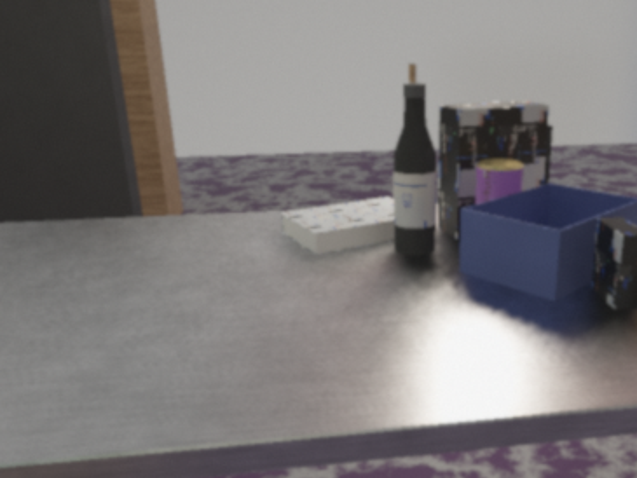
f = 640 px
Depth reading at point (503, 143)?

93.7 centimeters

How far from point (88, 117) is the bin @ (538, 248)?

194.3 centimeters

What depth does the camera see the bin @ (538, 248) at?

71.9 centimeters

Which would the camera see as farther away: point (498, 161) or point (423, 442)?

Point (498, 161)

